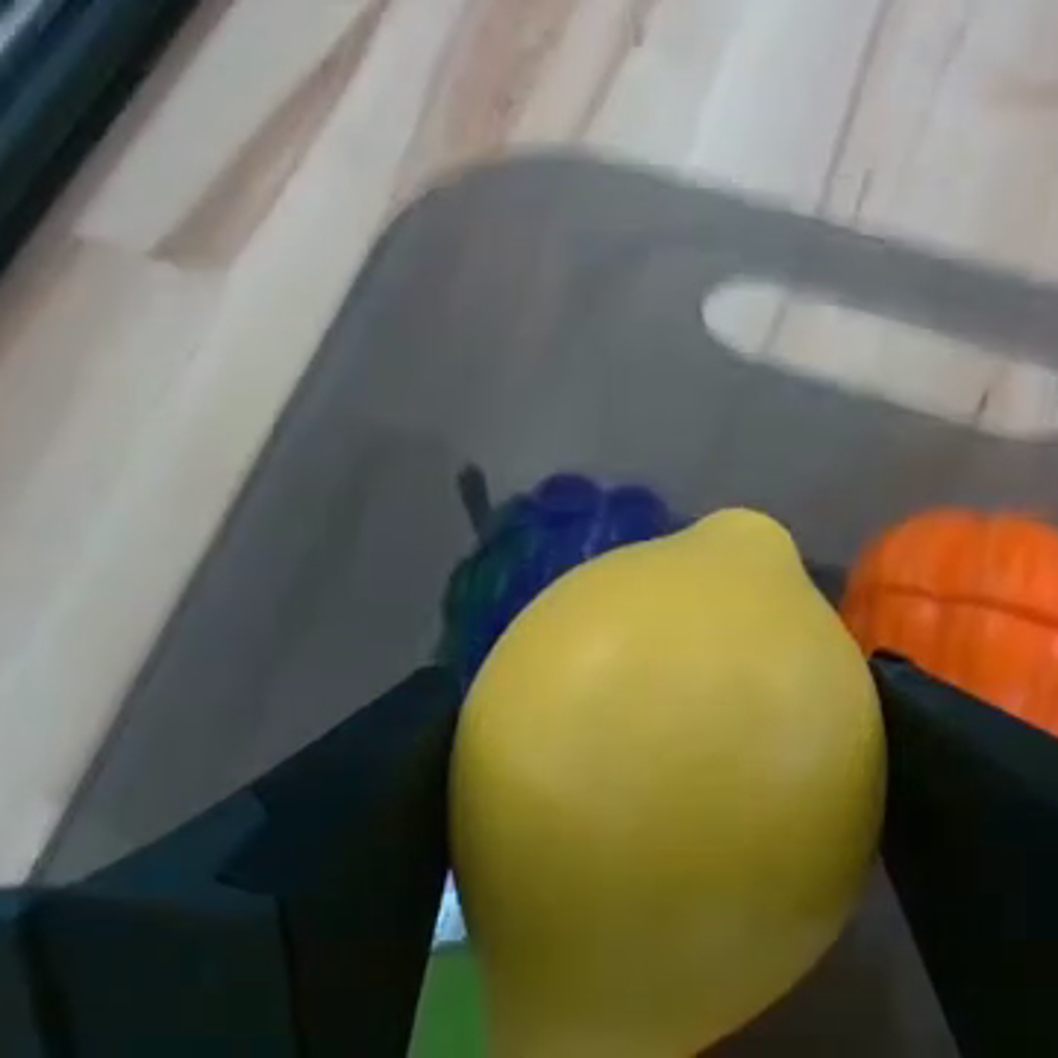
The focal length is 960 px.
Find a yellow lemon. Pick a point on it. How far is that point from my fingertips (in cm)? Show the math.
Where the fingertips would meet: at (654, 705), depth ~ 11.0 cm
Yellow lemon: at (668, 750), depth ~ 8.2 cm
Ahead = object depth - fingertip depth = 8.2 - 11.0 = -2.8 cm
Right of the fingertips ~ -0.1 cm
Down from the fingertips ~ -0.1 cm
Total distance = sqrt(ahead**2 + right**2 + down**2) = sqrt((-2.8)**2 + (-0.1)**2 + (-0.1)**2) = 2.8 cm
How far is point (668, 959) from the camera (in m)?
0.083
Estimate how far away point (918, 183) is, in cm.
23.4
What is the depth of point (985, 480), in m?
0.202
